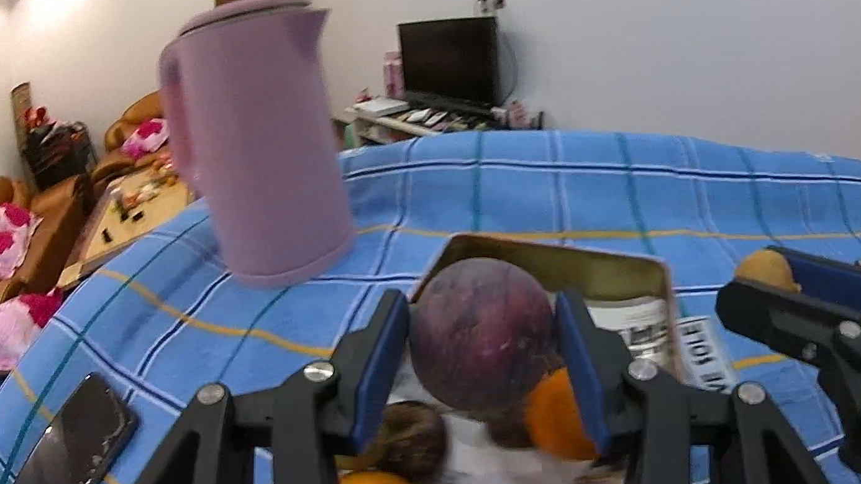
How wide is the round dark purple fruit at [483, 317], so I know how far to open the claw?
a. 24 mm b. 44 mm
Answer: b
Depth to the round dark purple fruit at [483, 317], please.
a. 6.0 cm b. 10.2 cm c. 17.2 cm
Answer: b
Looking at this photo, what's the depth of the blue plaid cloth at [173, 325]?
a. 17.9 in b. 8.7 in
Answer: b
